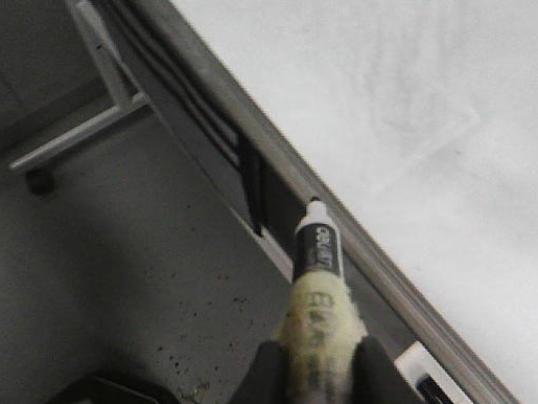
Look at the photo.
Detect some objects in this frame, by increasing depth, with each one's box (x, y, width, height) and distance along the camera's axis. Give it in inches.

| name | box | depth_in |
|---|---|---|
| black plastic part | [238, 135, 26, 102] | 23.4 |
| black plastic part | [25, 169, 30, 27] | 48.5 |

